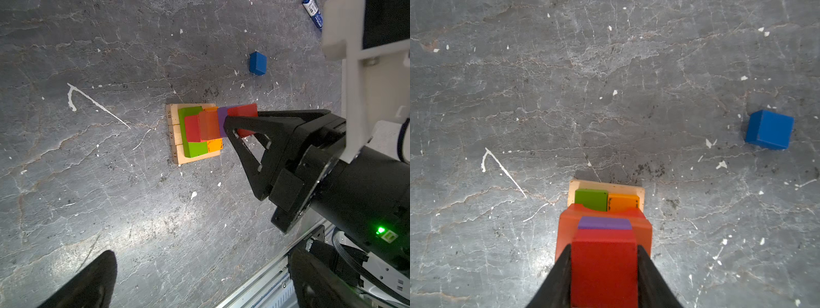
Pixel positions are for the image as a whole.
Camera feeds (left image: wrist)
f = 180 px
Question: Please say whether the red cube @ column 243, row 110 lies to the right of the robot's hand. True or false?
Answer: true

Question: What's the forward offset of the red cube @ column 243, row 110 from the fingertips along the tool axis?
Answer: Moving straight along its axis, the tool tip reaches the level of the red cube @ column 243, row 110 after 123 mm.

